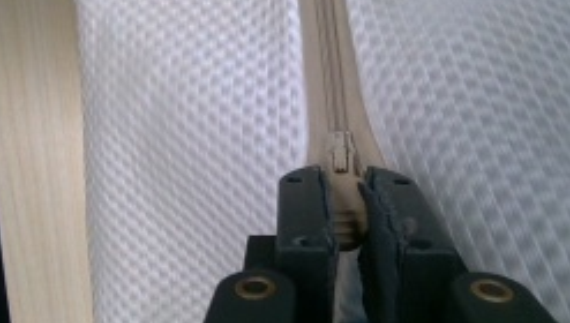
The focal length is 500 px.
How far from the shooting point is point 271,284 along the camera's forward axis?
0.070 metres

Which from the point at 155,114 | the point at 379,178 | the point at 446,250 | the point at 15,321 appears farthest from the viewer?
the point at 15,321

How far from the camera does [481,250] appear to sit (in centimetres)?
9.9

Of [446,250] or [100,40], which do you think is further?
[100,40]

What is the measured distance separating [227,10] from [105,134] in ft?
0.179

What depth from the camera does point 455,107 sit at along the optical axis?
11.5cm

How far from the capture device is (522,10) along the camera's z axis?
5.36 inches

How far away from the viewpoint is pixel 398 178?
0.321ft

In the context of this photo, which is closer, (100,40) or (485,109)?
(485,109)

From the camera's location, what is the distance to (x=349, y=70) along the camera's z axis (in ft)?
0.422

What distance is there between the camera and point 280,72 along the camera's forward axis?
0.132 metres

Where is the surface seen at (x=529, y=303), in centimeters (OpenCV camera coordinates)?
(3.2, 1.9, 6.5)

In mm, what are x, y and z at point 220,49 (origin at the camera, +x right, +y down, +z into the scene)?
(-18, -32, 142)

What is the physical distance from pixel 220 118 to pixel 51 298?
0.113m

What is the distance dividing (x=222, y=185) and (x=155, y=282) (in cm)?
3.6

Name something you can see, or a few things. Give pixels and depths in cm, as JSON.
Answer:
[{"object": "zipper tape", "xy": [324, 33], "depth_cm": 13.3}]

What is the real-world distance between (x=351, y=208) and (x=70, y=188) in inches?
5.49

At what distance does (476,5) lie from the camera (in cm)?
13.7
